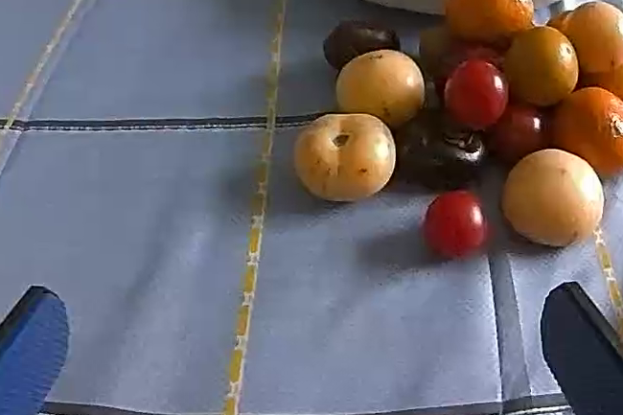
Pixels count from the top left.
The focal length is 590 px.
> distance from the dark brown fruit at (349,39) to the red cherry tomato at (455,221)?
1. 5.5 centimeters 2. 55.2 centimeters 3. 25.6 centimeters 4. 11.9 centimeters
4. 11.9 centimeters
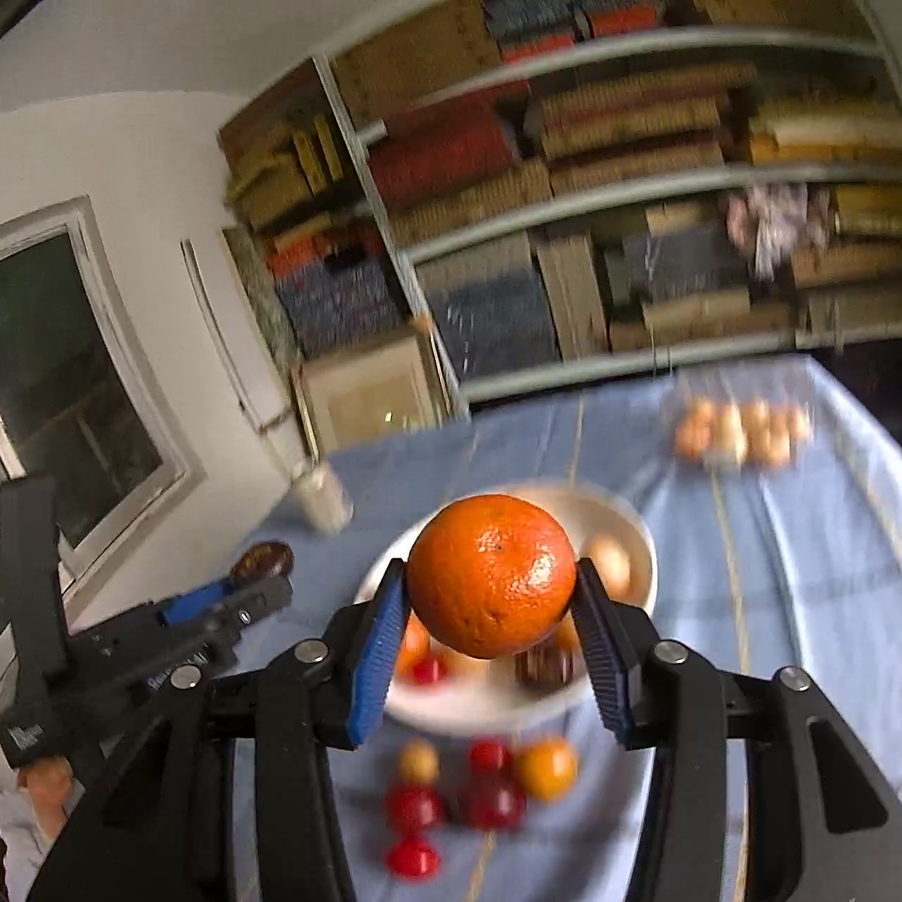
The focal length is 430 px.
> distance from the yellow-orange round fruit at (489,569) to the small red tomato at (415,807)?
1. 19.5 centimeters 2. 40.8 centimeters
1. 19.5 centimeters
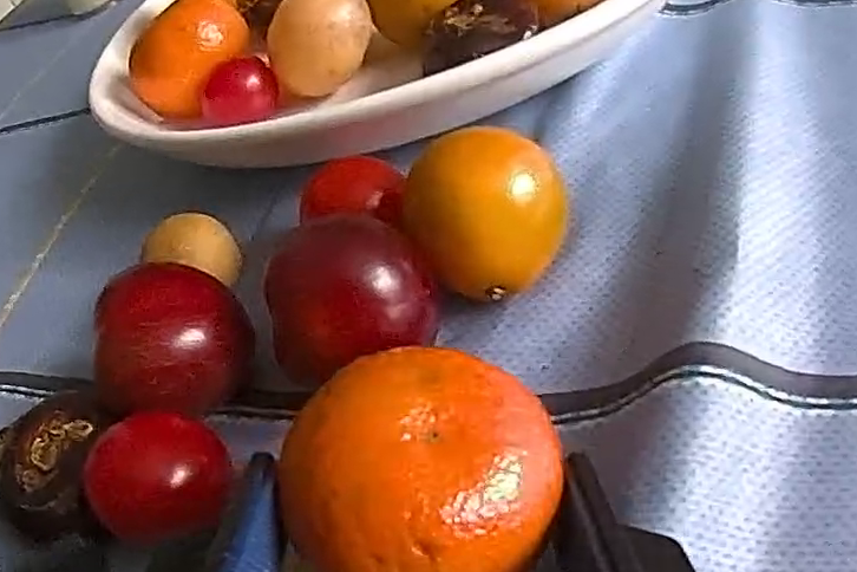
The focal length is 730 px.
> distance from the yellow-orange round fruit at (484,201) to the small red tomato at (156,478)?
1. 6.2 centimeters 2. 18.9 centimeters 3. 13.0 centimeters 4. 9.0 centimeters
4. 9.0 centimeters
